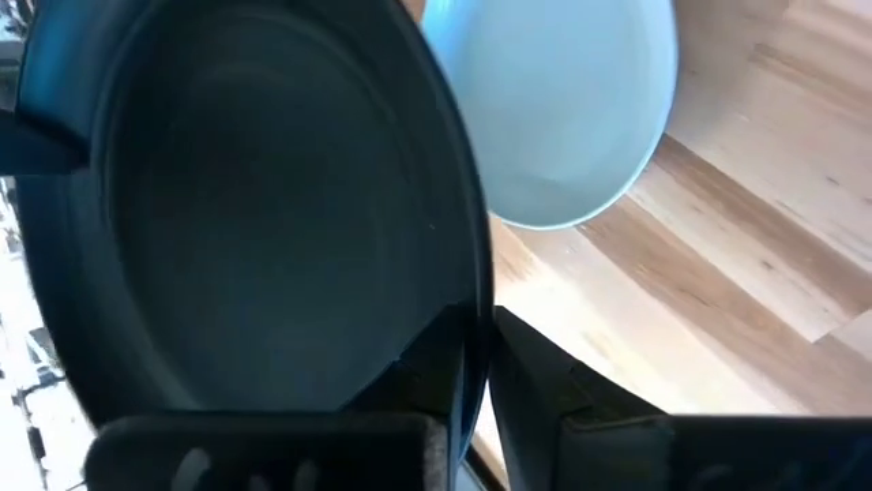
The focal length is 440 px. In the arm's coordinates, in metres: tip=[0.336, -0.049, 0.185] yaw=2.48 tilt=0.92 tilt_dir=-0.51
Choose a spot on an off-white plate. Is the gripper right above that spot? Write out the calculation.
Off-white plate: pixel (562, 66)
Where the gripper would land: (771, 179)
Error right in the image ≈ -0.127 m
Error up in the image ≈ 0.044 m
Image right, in the arm's axes = (cos(yaw), sin(yaw)) = (cos(2.48), sin(2.48)) = (-0.789, 0.614)
Image up, in the arm's axes = (-sin(yaw), cos(yaw)) = (-0.614, -0.789)
Move = error right × image right + error up × image up = -0.127 × (-0.789, 0.614) + 0.044 × (-0.614, -0.789) = (0.073, -0.113) m
Target = tip + move = (0.336, -0.049) + (0.073, -0.113) = (0.409, -0.162) m
Distance to move = √(0.073² + (-0.113)²) = 0.135 m
Lined up (within 0.02 m)? 0.135 ≥ 0.02, so no
